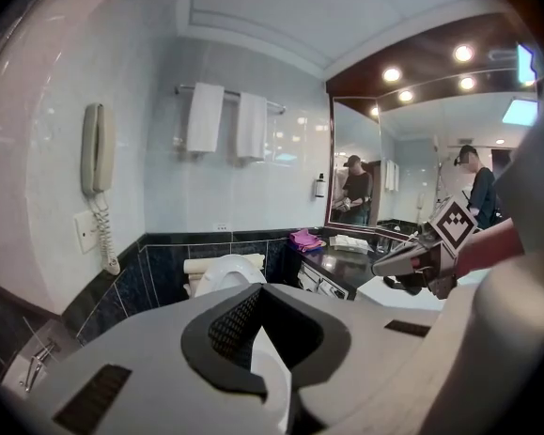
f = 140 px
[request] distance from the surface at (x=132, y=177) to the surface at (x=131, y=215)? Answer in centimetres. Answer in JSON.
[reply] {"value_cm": 16}
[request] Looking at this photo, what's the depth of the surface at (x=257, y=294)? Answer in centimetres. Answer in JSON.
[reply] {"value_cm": 10}
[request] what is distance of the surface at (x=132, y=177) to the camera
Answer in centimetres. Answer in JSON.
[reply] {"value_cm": 41}
